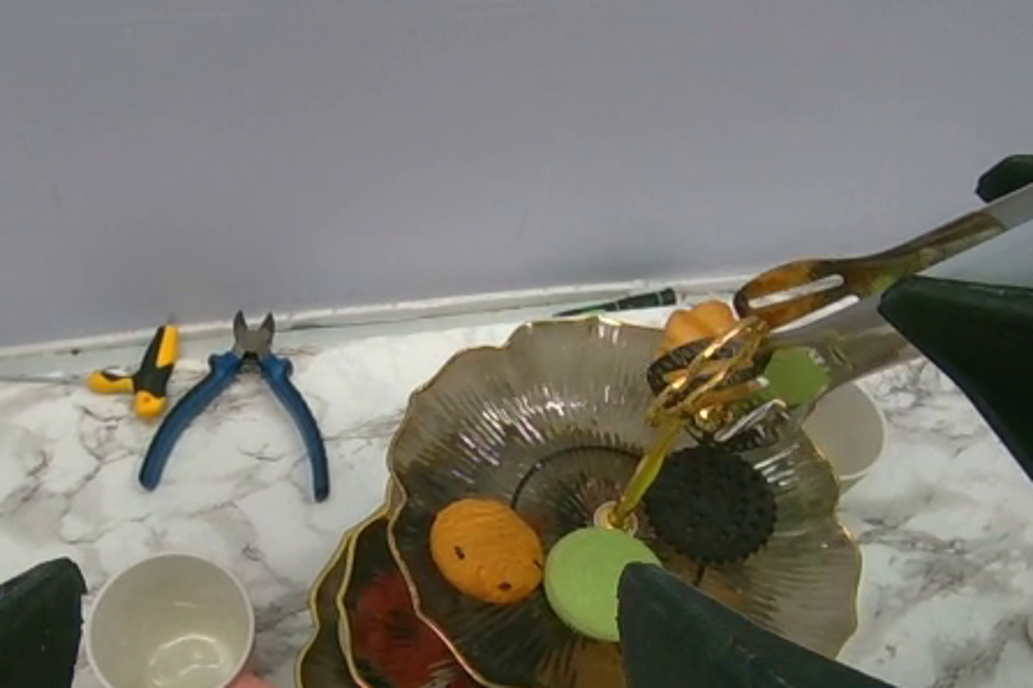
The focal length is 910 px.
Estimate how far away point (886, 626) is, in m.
0.59
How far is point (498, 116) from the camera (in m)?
0.55
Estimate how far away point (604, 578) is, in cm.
32.1
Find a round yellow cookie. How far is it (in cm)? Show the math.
Location: (486, 548)
Edge pixels: (486, 499), (486, 601)
Size in pixels = 601 - 499 = 102 px
True size: about 3.8 cm
Depth = focal length * true size / size in pixels = 910 * 3.8 / 102 = 33.9 cm
